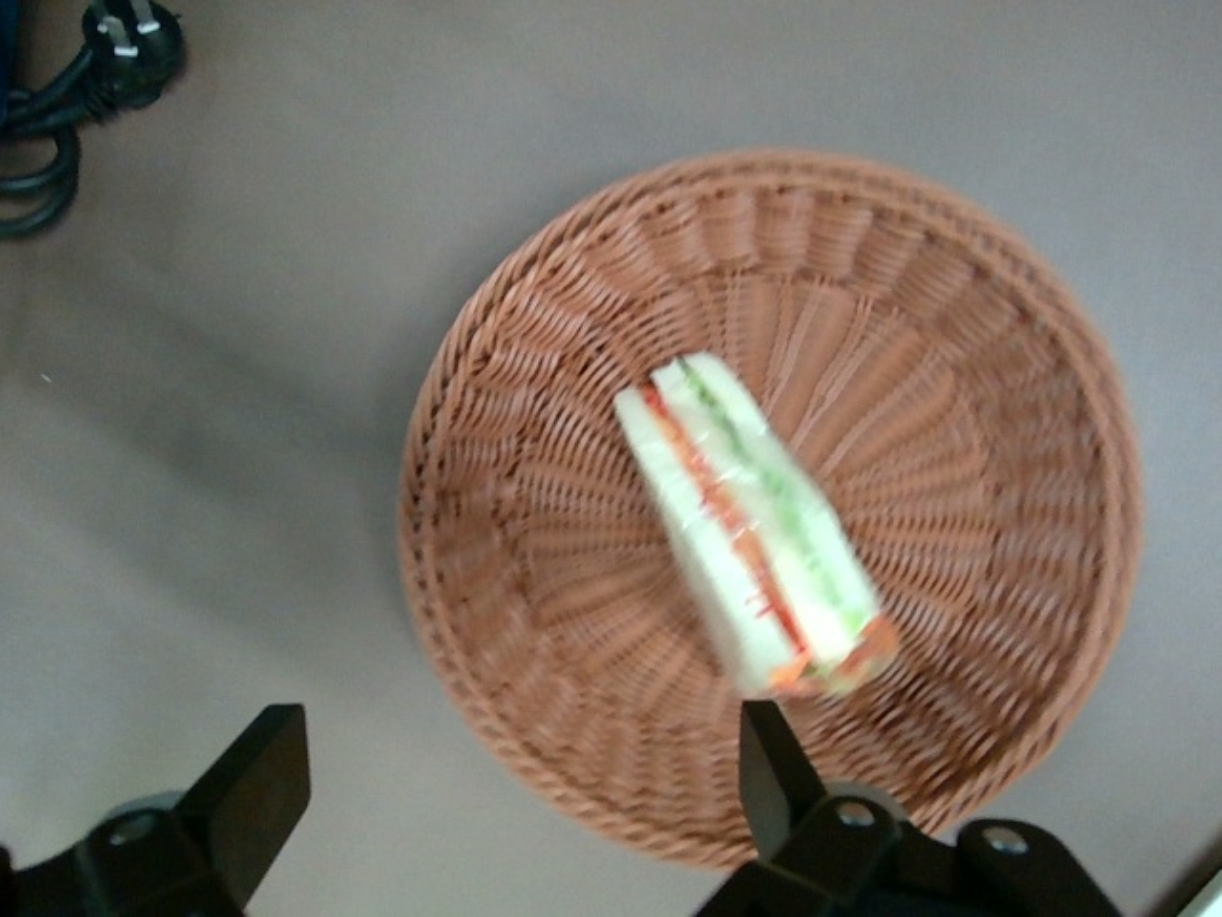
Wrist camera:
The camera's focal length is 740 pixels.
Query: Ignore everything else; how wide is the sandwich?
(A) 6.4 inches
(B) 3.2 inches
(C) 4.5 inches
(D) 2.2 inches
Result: D
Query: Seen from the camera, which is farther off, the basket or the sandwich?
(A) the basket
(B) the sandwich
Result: A
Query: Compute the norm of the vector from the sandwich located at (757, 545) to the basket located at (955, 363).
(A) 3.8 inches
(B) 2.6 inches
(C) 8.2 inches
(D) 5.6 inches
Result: D
